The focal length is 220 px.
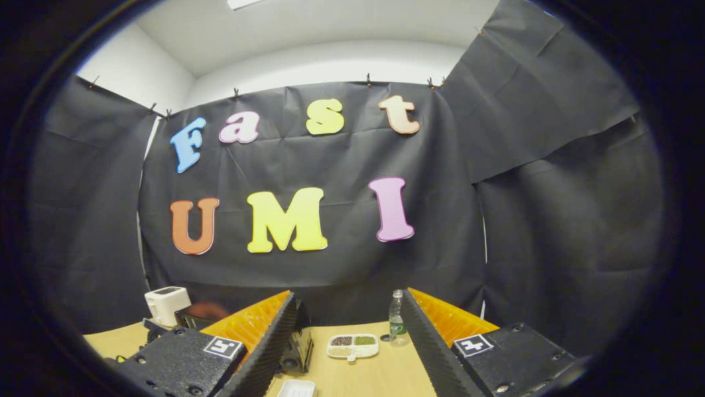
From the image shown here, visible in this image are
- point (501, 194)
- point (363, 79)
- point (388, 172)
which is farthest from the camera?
point (363, 79)

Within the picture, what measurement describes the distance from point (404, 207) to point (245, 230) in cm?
71.9

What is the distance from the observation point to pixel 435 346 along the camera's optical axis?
74 mm

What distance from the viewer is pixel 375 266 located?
853 millimetres

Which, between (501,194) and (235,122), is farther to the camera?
(235,122)

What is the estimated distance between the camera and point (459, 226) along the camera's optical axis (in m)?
0.91

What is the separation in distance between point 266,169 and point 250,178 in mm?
92

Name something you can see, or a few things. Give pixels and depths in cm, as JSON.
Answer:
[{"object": "sectioned dish", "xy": [353, 346], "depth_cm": 52.1}, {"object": "oven", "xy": [299, 354], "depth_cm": 36.6}]

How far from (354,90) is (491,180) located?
93.5cm

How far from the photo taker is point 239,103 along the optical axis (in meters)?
1.03

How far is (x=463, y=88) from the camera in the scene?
90.9 cm

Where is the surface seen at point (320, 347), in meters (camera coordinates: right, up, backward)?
(-0.099, -0.548, -0.530)

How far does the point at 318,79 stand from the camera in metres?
1.25

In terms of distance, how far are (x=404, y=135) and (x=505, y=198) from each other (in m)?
0.61

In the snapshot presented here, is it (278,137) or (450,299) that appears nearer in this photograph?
(450,299)

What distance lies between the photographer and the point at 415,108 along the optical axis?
3.592 feet

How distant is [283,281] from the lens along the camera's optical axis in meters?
0.80

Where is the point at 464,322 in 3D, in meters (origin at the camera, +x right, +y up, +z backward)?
(0.064, -0.077, -0.088)
